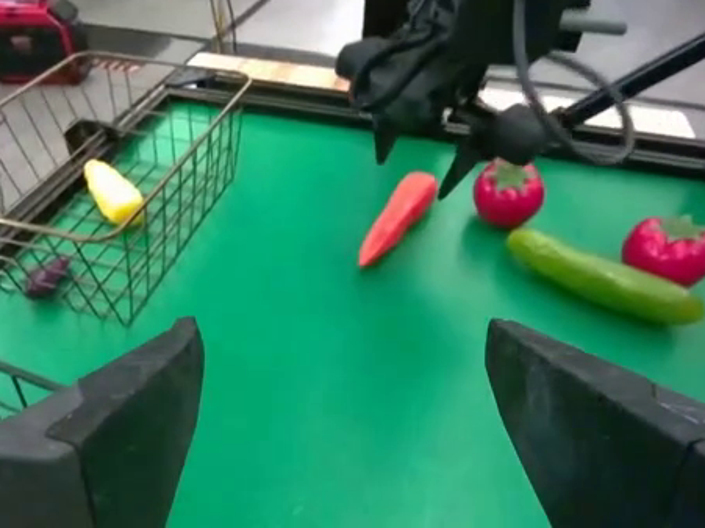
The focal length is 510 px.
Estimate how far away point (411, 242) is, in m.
0.514
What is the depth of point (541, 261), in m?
0.453
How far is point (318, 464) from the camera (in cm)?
34.8
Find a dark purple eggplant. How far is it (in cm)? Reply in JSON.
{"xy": [44, 278], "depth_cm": 46.4}
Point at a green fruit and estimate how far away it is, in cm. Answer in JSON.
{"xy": [632, 292], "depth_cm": 41.6}
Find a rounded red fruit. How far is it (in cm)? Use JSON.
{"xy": [669, 247], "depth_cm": 42.5}
